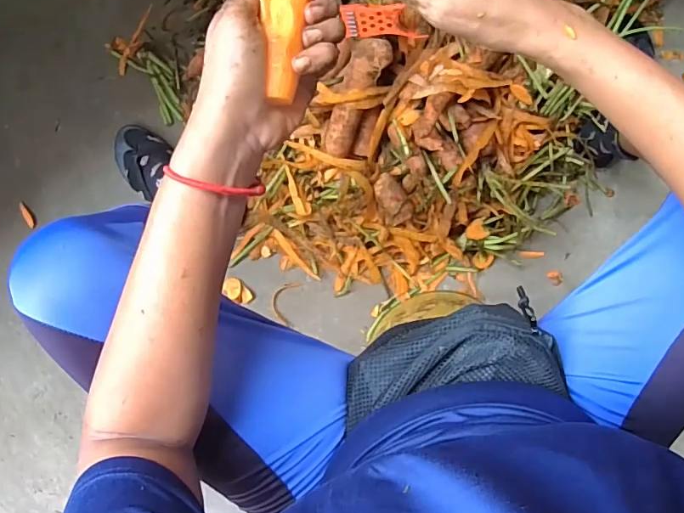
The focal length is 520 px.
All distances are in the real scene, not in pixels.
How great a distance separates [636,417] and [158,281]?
15.22 inches

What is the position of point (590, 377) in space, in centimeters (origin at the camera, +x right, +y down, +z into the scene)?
(21.4, 10.1, 40.5)

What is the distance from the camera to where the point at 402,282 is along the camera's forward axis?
0.844 m

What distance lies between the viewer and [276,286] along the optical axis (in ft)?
2.831

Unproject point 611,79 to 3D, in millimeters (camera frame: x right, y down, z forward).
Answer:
(158, -107, 268)

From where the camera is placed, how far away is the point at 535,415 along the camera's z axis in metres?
0.345

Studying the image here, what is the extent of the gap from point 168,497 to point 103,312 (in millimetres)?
137

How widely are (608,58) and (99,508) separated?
0.376 m

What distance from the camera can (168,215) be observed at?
0.299m

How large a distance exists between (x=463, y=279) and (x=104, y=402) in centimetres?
64.0

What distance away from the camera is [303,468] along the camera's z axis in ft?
1.356

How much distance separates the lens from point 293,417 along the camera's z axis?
423 mm

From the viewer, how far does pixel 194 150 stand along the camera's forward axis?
0.955 ft

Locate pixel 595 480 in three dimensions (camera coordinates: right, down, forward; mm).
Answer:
(116, 100, 202)

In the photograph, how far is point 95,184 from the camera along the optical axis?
2.794ft

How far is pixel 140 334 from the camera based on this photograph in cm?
29.9
